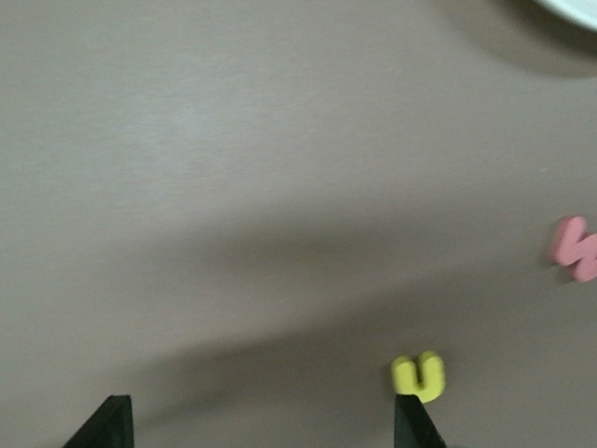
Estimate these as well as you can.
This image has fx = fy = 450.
Find the depth of the surface at [57, 304]. I need it in meters. Leave out the unit.
=> 0.213
How much distance lies between the surface at [230, 256] and the surface at [504, 354], point to point (meters)? Leave out the unit.
=> 0.155
Out of the surface at [504, 354] and the surface at [53, 82], which is closer in?
=> surface at [53, 82]
From this vantage point, how far off is the surface at [478, 53] (meters)? Leave out the unit.
=> 0.220
Calculate the distance from the surface at [265, 95] to the surface at [111, 162]. I need it in meters. Leave out the unit.
=> 0.079
What depth does the camera see the surface at [230, 256] at (meters)? Leave out the unit.
=> 0.218
i need the depth for the surface at [265, 95]
I need it in meters. Leave out the unit.
=> 0.212
